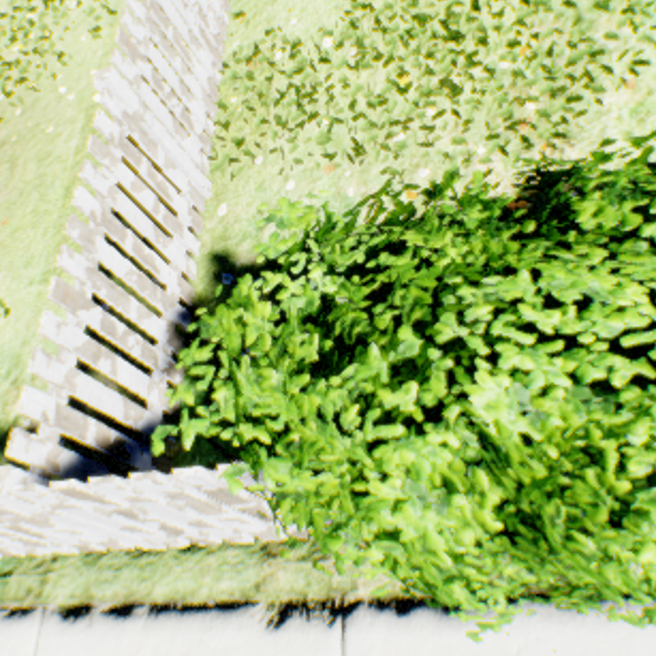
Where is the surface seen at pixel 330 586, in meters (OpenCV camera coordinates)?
(0.00, 1.21, 3.51)

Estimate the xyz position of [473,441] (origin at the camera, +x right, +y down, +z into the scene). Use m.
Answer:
(0.36, 0.27, 1.79)

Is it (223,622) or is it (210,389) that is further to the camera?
(210,389)

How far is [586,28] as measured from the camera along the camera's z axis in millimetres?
4482

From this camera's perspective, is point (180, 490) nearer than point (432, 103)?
Yes

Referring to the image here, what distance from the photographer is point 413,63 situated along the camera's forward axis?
192 inches

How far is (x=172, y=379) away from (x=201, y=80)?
2508 millimetres

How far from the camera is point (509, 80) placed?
4.54 m

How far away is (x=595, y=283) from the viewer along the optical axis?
77.2 inches

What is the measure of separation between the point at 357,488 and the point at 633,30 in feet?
12.8

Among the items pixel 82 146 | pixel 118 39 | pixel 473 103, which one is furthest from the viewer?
pixel 82 146

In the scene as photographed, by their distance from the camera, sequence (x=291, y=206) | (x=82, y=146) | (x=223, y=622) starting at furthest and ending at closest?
(x=82, y=146) > (x=223, y=622) > (x=291, y=206)

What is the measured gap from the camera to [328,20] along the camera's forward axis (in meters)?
5.54

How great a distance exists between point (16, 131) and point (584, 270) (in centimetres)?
632

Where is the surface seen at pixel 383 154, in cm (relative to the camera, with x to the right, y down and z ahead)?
(38, -121, 460)

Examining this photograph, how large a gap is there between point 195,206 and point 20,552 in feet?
8.14

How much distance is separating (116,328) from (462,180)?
232 centimetres

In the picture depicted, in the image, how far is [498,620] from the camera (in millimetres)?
3051

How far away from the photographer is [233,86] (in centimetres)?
561

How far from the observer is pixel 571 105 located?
14.0ft

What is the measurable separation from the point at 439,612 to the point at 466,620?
25cm

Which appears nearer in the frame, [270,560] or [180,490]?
[180,490]

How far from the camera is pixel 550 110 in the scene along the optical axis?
431 centimetres
